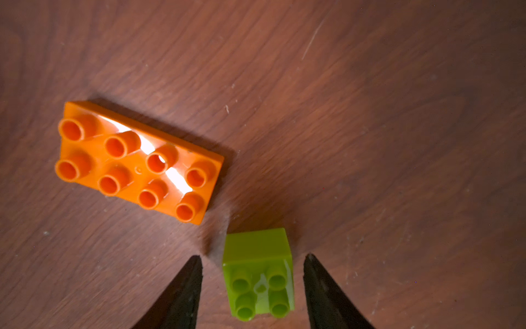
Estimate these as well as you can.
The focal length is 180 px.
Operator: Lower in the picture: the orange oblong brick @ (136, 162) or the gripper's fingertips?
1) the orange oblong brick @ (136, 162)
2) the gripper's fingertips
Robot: 2
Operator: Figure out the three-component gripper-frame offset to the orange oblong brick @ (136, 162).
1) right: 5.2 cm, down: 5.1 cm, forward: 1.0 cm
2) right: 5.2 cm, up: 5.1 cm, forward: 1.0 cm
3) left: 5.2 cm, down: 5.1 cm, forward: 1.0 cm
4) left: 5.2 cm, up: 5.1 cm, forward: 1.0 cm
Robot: 4
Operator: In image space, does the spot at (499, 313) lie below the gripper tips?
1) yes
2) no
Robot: 1
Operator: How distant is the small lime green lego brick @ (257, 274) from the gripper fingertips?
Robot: 1.0 cm
